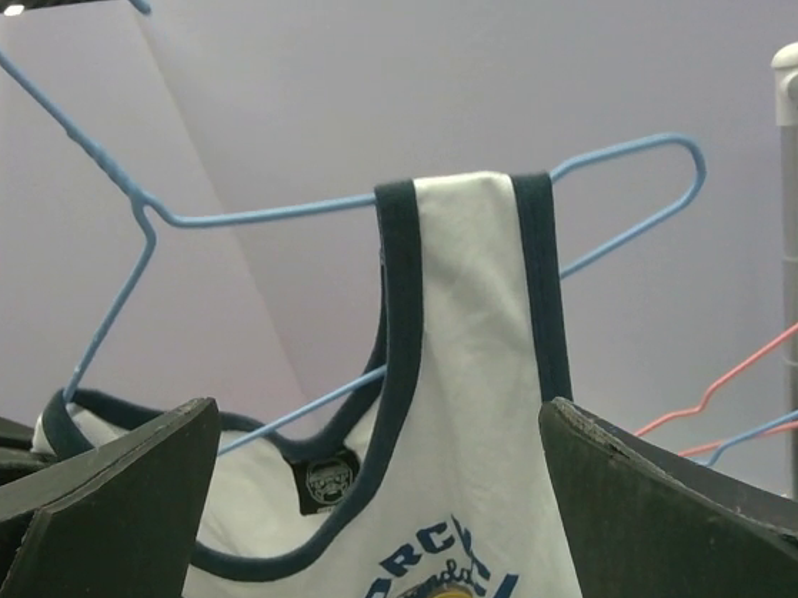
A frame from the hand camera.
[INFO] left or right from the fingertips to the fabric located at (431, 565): right
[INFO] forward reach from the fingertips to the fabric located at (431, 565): 0.4 in
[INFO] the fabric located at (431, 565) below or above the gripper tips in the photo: below
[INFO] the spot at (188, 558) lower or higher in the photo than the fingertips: lower
